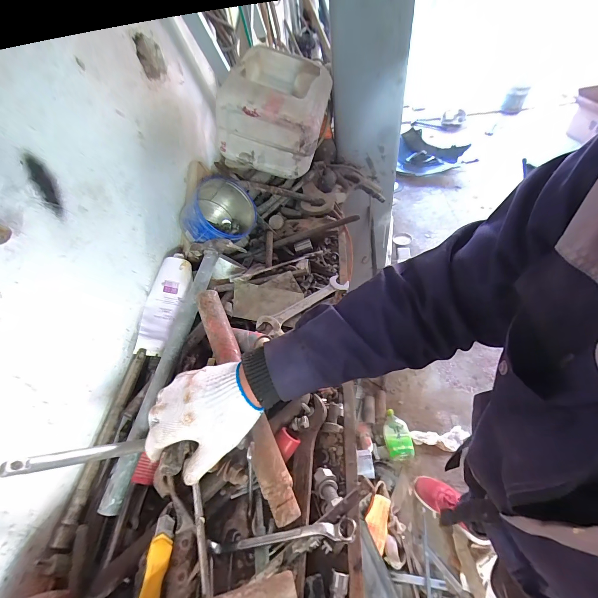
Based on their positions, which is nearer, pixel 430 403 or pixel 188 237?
pixel 188 237

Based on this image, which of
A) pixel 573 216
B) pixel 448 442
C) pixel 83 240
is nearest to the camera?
pixel 573 216

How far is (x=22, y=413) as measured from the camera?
32.8 cm

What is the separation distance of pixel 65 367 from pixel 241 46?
1.133m

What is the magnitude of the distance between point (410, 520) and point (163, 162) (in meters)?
1.418

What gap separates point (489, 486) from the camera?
0.346 metres

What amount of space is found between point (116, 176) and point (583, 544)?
0.670 metres

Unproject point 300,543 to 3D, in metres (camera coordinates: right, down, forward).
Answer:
(0.001, 0.290, 0.356)

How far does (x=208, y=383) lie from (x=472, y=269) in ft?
1.090

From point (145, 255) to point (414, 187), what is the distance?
2364 mm

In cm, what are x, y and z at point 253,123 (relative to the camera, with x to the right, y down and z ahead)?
(-9.3, -36.3, 61.7)

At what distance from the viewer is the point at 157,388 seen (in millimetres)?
453

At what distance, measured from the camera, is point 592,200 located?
214 millimetres

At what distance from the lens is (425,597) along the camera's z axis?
1.004 meters

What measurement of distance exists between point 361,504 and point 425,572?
28.0 cm

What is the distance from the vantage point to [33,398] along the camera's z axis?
0.339 meters

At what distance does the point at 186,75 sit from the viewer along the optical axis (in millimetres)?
726

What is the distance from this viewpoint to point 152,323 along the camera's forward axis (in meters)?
0.527

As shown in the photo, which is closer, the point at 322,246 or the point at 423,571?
the point at 322,246

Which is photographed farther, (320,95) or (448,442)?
(448,442)

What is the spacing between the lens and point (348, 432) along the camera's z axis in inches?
17.95

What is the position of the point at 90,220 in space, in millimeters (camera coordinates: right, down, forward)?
(-297, -111, 427)

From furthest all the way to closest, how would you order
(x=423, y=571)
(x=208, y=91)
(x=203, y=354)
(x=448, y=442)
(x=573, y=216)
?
(x=448, y=442), (x=423, y=571), (x=208, y=91), (x=203, y=354), (x=573, y=216)
